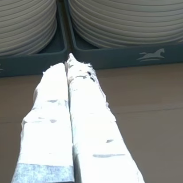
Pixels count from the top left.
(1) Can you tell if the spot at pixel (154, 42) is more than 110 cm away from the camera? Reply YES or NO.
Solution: NO
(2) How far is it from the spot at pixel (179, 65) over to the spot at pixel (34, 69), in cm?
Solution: Roughly 22.6 cm in a straight line.
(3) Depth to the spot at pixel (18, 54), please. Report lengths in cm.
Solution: I'd estimate 43.2 cm.
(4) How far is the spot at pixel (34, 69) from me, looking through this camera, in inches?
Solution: I'd estimate 17.1 in.
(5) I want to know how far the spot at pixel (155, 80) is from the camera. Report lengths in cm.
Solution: The depth is 44.5 cm.
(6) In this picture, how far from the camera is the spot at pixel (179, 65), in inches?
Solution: Estimated at 18.6 in.
